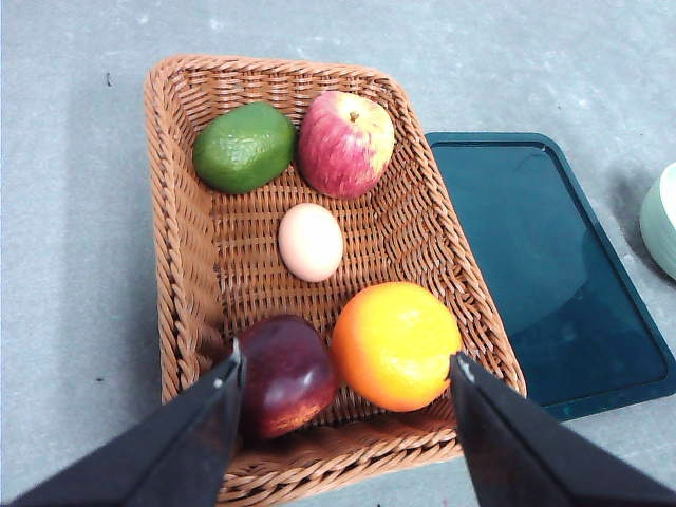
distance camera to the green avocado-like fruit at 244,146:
32 cm.
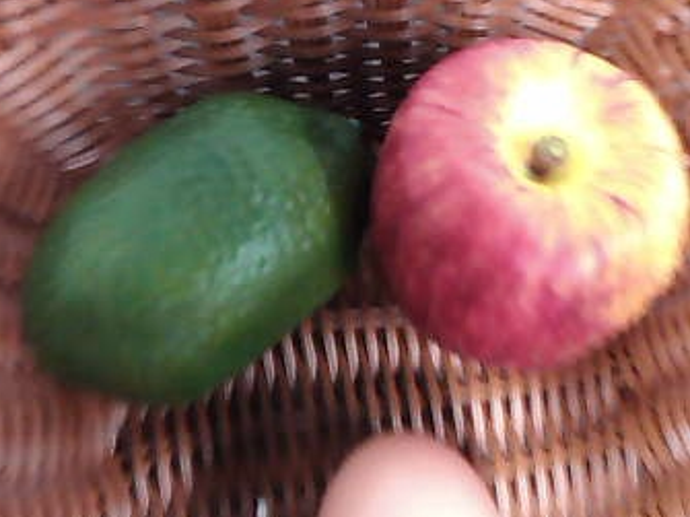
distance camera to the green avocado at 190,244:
20 cm.
